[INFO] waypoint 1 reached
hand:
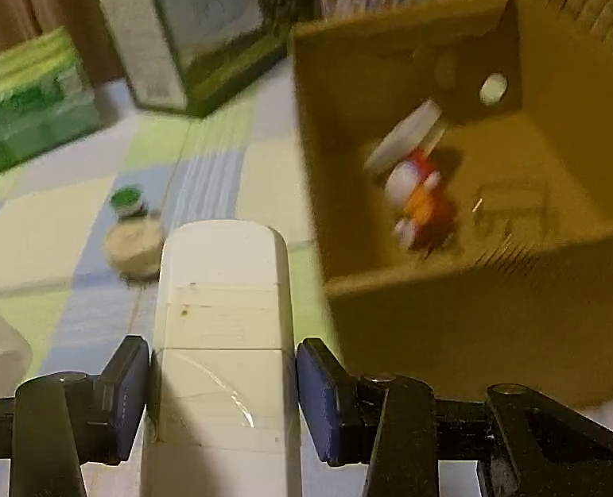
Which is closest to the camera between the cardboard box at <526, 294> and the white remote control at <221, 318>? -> white remote control
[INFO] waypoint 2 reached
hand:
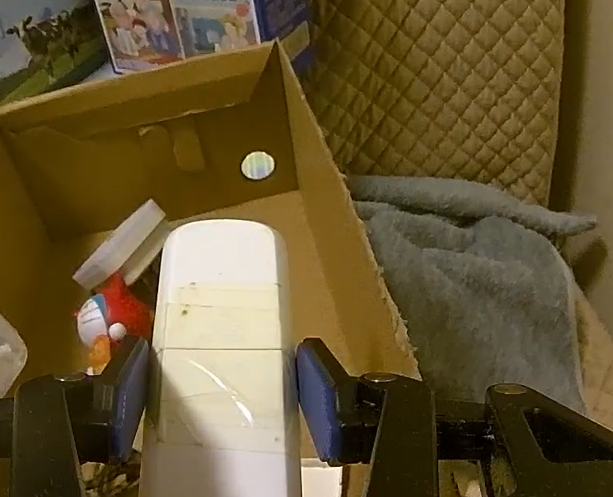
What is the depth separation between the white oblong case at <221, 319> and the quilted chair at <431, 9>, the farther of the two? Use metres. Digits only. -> 0.519
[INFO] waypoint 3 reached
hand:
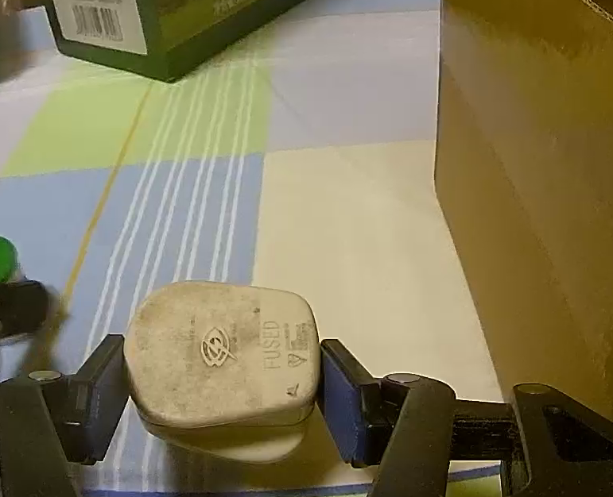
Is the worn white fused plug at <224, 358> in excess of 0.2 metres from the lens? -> No
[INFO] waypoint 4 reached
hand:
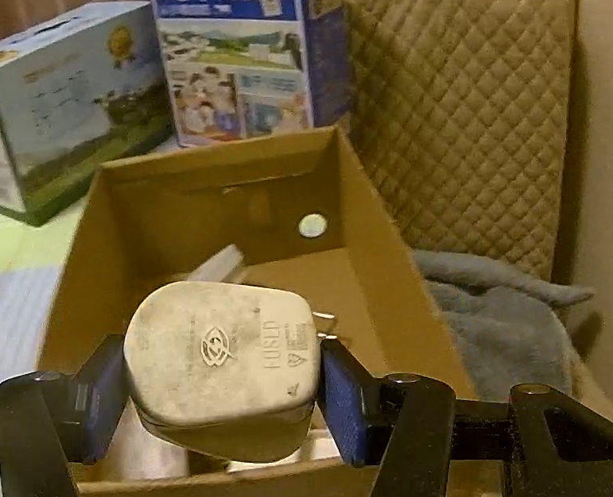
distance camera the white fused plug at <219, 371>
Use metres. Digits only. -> 0.129
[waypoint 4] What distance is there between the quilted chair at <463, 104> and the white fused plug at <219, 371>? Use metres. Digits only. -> 0.759
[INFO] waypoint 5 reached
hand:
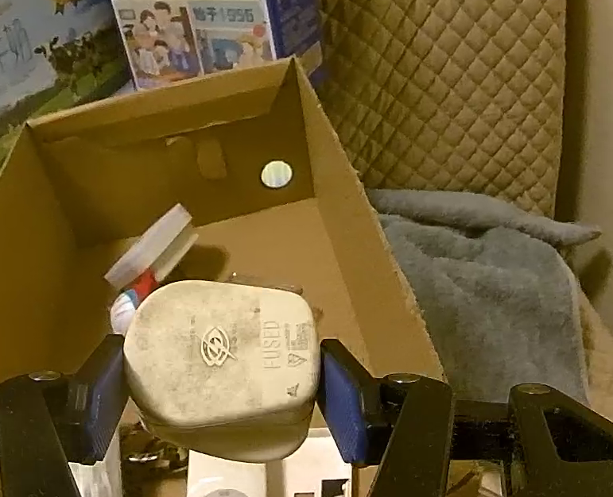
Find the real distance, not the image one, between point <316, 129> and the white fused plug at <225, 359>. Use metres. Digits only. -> 0.290
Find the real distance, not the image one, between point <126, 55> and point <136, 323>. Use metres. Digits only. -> 0.674
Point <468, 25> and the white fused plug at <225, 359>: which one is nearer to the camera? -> white fused plug at <225, 359>
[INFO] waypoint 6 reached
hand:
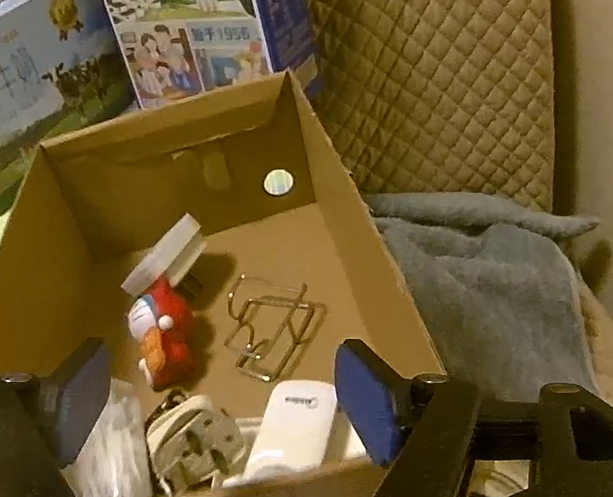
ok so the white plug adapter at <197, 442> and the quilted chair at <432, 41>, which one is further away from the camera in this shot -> quilted chair
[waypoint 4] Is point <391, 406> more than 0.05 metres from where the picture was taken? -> Yes
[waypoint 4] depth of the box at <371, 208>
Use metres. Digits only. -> 0.424
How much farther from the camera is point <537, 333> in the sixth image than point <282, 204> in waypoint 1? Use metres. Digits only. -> 0.182
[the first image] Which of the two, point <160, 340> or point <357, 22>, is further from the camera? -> point <357, 22>
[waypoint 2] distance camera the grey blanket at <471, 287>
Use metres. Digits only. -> 0.683
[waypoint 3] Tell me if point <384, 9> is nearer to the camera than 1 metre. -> Yes
